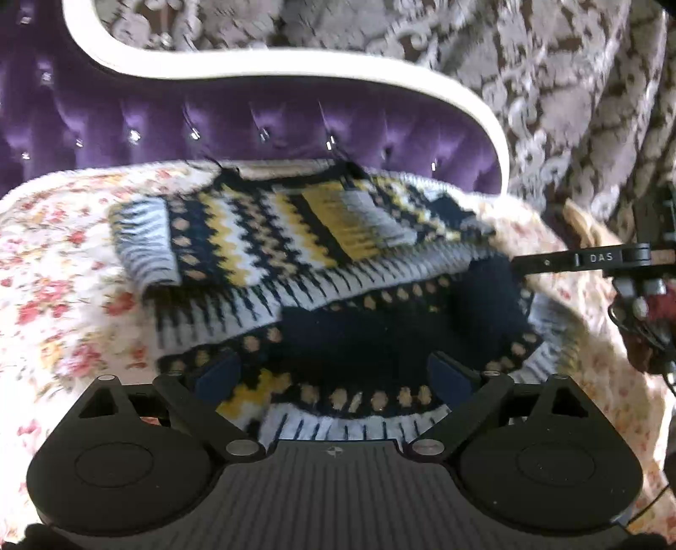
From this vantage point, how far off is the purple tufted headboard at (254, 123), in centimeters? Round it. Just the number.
37
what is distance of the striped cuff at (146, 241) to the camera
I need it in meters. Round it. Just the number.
0.21
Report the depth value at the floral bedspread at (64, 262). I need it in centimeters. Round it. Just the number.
19
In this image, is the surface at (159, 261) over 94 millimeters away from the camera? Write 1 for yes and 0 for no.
1
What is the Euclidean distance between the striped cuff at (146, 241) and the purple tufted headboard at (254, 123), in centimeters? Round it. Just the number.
24
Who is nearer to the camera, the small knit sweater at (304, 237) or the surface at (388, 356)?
surface at (388, 356)
